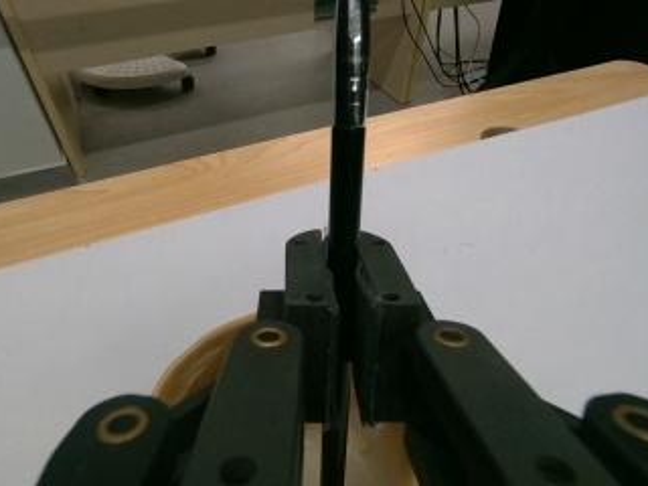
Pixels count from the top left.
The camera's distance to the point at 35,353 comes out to eight inches.
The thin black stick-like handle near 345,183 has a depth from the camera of three inches.
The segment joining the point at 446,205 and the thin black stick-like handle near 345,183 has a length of nine inches.
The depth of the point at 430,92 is sixty-nine inches.
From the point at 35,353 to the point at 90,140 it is fifty-eight inches.
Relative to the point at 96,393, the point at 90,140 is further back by forty-nine inches.
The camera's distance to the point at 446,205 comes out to twelve inches.
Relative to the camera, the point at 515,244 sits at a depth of eleven inches.
